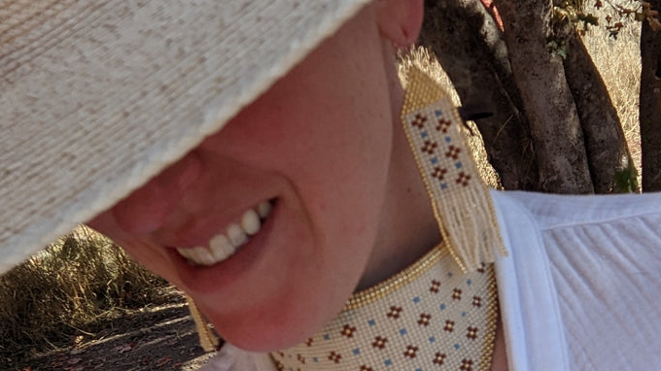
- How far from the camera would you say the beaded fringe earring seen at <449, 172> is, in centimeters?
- ~70.9 centimeters
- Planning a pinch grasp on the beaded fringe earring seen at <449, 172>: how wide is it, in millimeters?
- ~26 millimeters
